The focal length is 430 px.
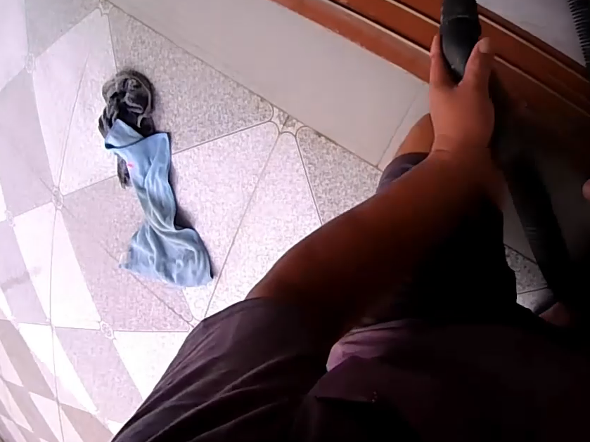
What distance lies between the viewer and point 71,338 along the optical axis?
1423 millimetres

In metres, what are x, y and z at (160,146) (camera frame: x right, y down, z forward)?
(-0.304, -0.154, 0.927)

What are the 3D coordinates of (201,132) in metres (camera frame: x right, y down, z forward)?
(-0.200, -0.178, 0.880)

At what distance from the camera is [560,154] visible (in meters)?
0.526

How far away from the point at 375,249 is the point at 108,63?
2.878ft

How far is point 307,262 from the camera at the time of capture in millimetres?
379

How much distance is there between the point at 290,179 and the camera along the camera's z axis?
0.818 m

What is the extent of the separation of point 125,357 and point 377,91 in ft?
3.629

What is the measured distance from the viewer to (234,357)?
27.8 cm

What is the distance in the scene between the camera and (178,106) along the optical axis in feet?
2.912

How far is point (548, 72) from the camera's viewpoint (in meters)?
0.526

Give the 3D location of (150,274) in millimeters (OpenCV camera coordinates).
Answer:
(-360, 136, 1023)

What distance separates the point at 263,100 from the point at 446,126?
476 mm

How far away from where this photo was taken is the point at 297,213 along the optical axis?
0.832 meters

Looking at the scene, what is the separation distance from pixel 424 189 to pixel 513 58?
1.017 ft

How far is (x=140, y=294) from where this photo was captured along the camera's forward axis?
1120 mm
